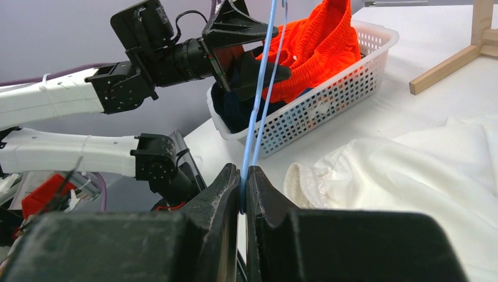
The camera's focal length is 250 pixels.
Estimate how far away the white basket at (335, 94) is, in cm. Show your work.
True size ≈ 27.9 cm
Edges: (282, 148), (388, 29)
Apparent size = sqrt((388 - 282)^2 + (148 - 29)^2) = 159 px
Distance from the camera = focal length * true size / apparent size = 250 * 27.9 / 159 = 43.9 cm
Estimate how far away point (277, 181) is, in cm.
45.2
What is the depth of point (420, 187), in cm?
29.4
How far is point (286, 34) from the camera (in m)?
0.501
